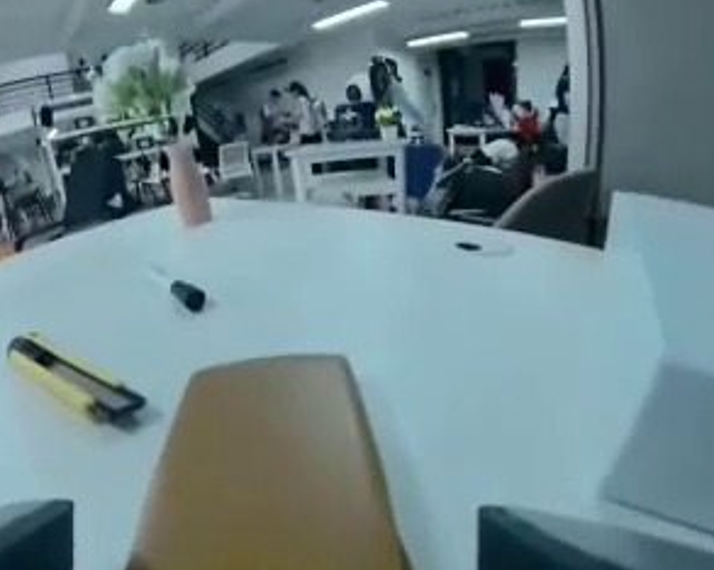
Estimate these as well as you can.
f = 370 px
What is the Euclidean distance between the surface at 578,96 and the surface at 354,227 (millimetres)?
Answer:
around 536 millimetres
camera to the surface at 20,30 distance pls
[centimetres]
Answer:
around 270.6 centimetres
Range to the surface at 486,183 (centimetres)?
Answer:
around 176.8 centimetres
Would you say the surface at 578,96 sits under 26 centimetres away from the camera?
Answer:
no
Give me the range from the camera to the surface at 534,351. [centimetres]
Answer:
around 20.2 centimetres
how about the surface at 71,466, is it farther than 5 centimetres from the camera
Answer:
yes
